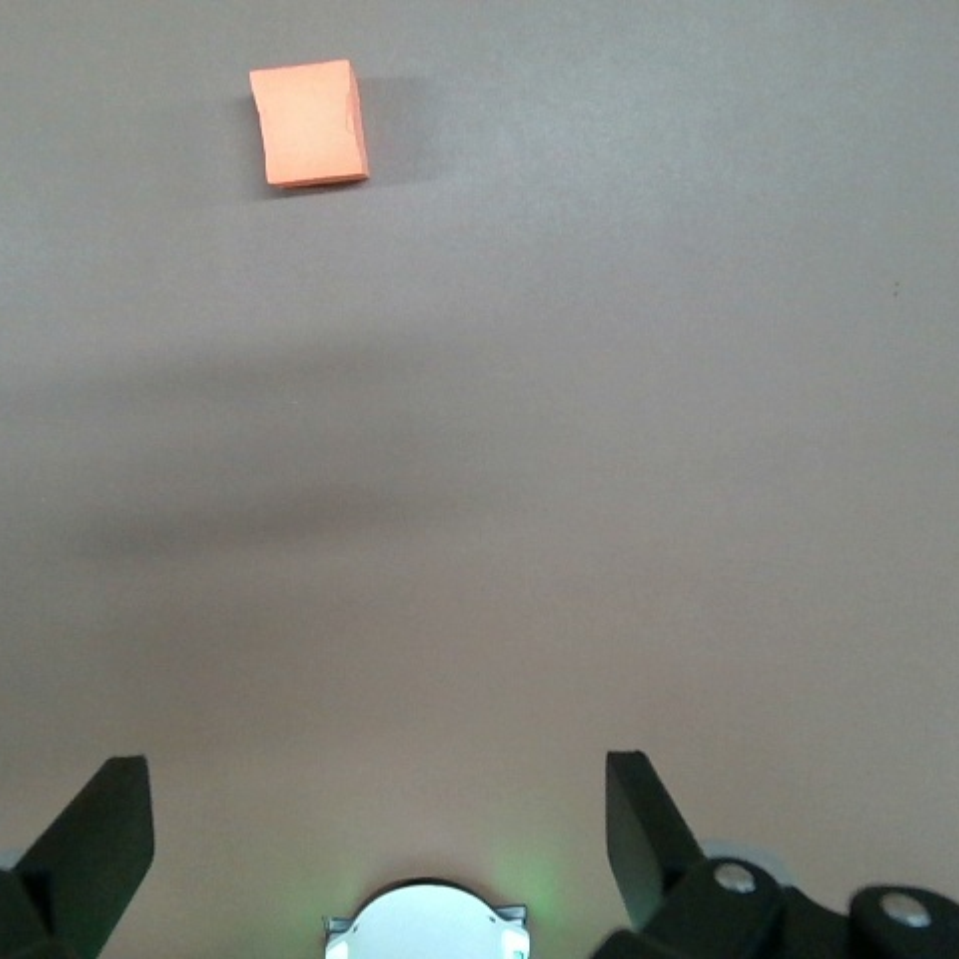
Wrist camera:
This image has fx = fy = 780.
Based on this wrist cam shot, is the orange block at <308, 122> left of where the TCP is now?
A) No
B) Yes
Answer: B
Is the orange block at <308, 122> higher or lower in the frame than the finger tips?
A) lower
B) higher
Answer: B
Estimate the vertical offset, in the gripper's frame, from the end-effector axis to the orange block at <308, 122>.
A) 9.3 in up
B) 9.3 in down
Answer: A
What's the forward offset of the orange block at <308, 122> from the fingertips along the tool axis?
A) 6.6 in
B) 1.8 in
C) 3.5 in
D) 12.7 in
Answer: D
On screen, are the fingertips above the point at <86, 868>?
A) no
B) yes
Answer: B
